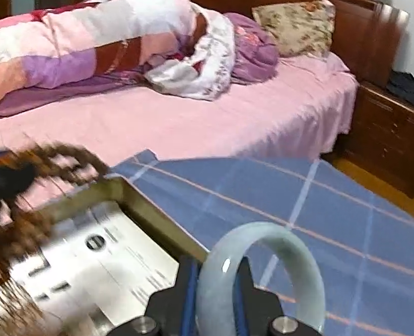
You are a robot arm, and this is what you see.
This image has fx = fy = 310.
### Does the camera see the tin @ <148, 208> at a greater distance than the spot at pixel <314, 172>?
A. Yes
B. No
B

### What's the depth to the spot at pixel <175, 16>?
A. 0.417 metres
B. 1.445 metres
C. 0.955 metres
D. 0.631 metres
C

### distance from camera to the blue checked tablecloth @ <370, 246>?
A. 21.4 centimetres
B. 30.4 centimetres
B

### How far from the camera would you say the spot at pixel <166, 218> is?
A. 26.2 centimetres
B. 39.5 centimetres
A

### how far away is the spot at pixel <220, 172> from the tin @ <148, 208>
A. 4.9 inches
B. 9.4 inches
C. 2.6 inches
A

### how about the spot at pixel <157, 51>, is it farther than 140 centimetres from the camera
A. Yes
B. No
B

